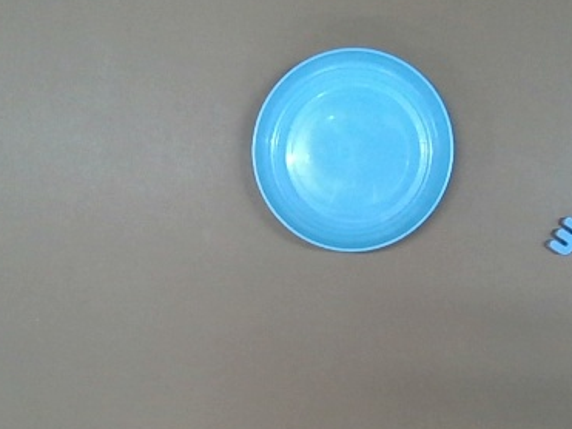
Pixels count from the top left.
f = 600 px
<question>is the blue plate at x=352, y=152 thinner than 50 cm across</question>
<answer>yes</answer>
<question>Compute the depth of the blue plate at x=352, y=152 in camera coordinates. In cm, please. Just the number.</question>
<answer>60.9</answer>
